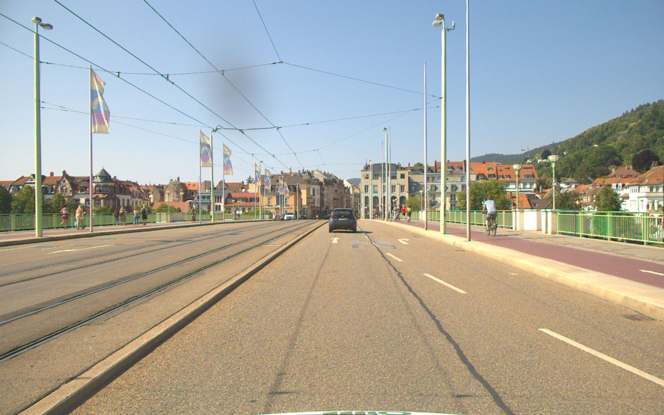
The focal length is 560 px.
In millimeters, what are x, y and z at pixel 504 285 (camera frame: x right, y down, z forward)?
(3314, 1536, 11090)

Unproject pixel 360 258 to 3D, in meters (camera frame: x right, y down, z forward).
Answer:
(0.69, 1.55, 16.76)

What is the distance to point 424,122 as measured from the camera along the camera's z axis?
114ft

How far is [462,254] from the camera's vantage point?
18.5 m

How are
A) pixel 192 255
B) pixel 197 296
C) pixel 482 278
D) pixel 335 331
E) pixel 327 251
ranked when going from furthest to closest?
pixel 327 251 > pixel 192 255 > pixel 482 278 > pixel 197 296 > pixel 335 331

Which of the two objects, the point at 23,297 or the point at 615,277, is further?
the point at 615,277

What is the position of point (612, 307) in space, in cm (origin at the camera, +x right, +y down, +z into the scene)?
(428, 154, 868)

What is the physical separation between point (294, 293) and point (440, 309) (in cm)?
275

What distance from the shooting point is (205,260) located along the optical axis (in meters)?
15.2

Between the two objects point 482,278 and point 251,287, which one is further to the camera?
point 482,278

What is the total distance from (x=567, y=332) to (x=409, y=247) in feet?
48.0

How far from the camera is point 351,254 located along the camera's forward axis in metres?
18.1

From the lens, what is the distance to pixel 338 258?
16708 mm

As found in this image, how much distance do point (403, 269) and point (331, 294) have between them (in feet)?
14.2

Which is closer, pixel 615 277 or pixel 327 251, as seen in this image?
pixel 615 277

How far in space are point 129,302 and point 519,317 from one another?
5.82 m

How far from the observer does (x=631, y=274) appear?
1115cm

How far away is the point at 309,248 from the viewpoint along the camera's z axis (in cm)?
2098

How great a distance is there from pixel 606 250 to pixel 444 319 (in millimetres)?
10614

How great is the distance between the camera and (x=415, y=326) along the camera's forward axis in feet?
23.9

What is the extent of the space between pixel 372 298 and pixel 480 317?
6.91 ft

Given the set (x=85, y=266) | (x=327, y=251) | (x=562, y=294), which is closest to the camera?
(x=562, y=294)

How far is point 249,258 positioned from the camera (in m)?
15.6
